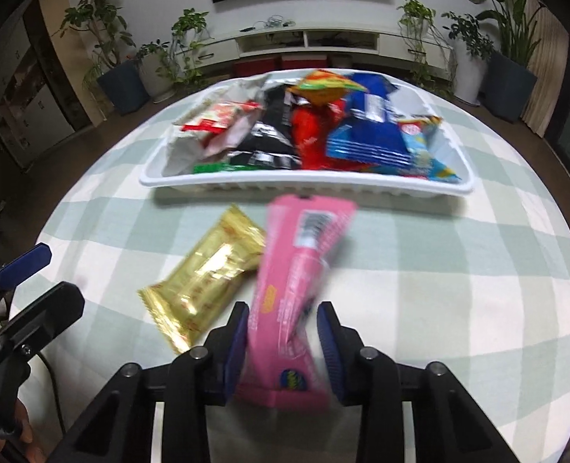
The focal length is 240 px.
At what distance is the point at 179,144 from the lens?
6.85 inches

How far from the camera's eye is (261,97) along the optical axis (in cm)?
21.9

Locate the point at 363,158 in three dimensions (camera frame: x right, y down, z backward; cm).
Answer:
(5.1, -4.8, -14.4)

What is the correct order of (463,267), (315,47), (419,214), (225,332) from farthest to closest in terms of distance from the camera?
(315,47), (419,214), (463,267), (225,332)

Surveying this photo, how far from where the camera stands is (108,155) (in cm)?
28.1

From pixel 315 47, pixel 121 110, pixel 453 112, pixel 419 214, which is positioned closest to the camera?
pixel 419 214

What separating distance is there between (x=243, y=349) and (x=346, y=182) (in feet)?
0.369

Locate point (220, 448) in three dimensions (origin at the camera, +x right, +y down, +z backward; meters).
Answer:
(-0.035, 0.116, -0.084)

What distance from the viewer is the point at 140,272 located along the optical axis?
15.4cm

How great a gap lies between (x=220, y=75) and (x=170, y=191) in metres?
1.929

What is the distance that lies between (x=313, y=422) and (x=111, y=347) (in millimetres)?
143

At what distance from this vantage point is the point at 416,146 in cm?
14.6

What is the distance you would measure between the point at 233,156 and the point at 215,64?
1928 mm

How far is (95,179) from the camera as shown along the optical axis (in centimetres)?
24.2

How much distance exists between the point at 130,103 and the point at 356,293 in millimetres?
2442

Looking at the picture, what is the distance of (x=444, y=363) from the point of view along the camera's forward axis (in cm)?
9.6

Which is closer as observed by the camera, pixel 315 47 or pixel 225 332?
pixel 225 332

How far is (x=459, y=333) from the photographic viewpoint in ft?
0.339

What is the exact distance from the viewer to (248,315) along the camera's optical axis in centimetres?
10.3

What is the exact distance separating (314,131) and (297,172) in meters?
0.044

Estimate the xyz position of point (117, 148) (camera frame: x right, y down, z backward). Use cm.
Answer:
(-25.5, -13.4, -28.4)

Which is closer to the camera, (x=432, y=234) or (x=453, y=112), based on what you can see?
(x=432, y=234)

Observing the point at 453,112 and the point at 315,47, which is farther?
the point at 315,47
